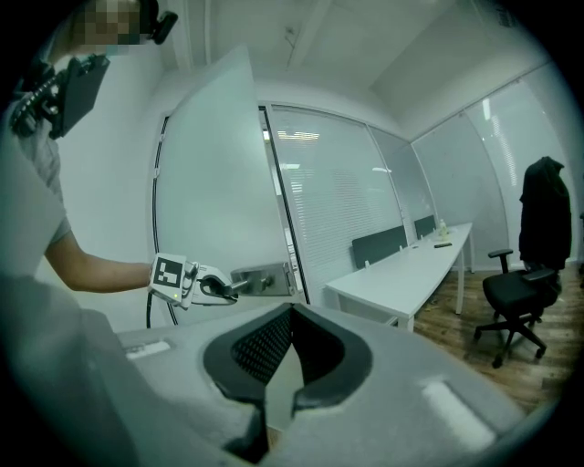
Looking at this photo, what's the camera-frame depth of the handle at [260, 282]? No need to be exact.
30cm
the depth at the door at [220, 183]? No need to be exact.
78cm
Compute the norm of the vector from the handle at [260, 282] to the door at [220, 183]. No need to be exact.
75cm
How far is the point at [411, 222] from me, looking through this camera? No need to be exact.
133cm
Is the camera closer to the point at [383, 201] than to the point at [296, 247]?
No
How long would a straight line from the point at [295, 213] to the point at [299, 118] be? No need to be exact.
94cm
